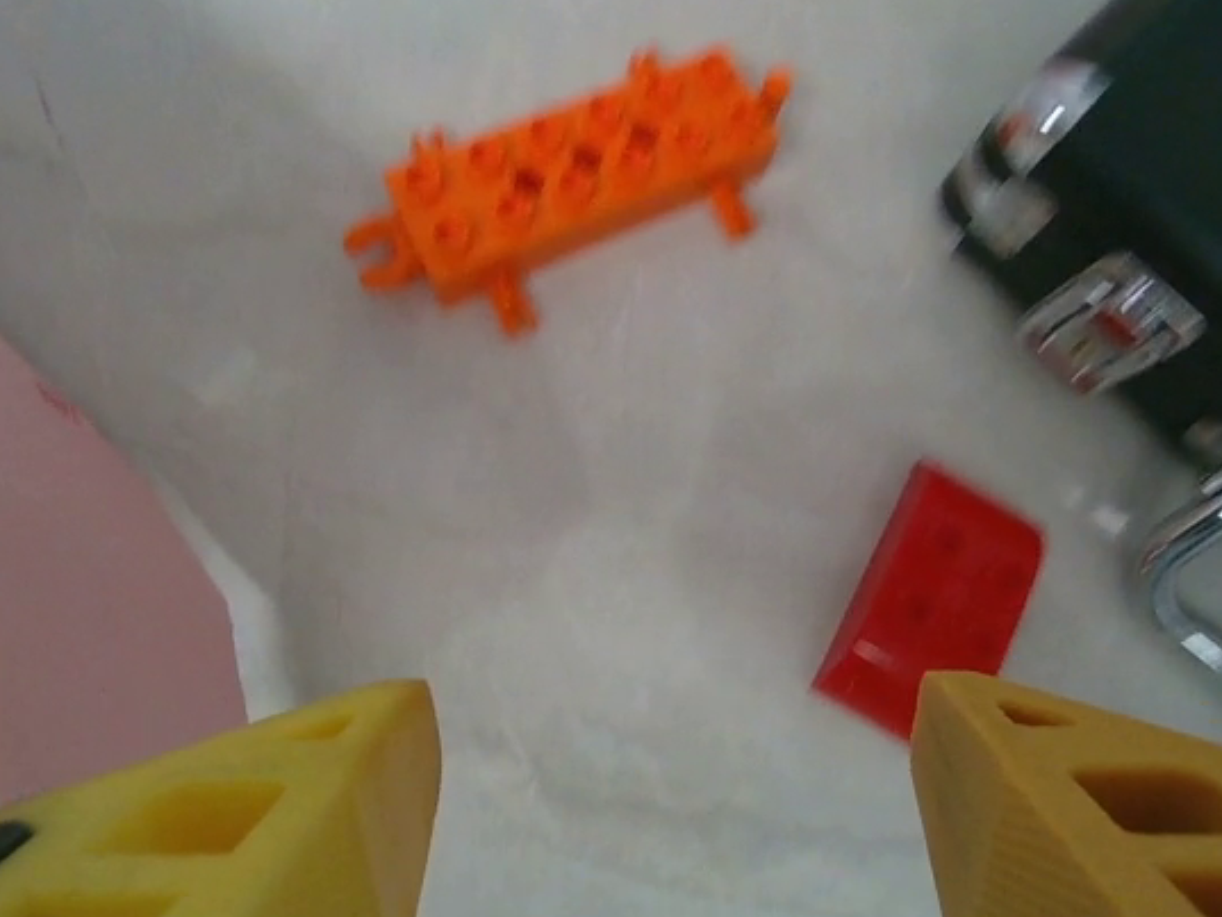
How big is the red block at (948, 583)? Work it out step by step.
Physical size: about 5.9 cm
Endpoints: (881, 727), (989, 497)
Size in pixels = sqrt((989 - 881)^2 + (727 - 497)^2) = 254 px
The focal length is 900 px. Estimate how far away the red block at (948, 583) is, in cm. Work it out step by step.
Distance from the camera = focal length * physical size / size in pixels = 900 * 5.9 / 254 = 20.9 cm
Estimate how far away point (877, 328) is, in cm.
23.8
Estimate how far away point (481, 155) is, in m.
0.217
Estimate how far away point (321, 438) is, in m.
0.211
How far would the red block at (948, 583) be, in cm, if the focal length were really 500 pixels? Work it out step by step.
Distance from the camera = focal length * physical size / size in pixels = 500 * 5.9 / 254 = 11.6 cm
